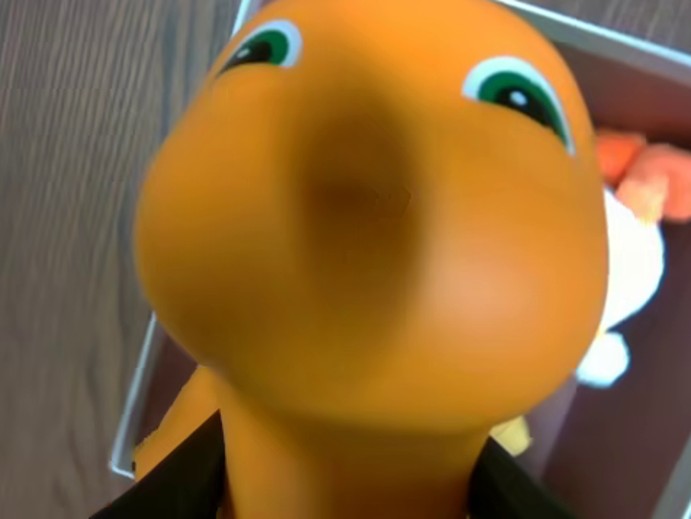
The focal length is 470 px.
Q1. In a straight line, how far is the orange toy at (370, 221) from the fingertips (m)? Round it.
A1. Approx. 0.05 metres.

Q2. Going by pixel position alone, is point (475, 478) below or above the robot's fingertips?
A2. Below.

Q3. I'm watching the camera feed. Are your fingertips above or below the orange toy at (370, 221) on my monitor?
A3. Below.

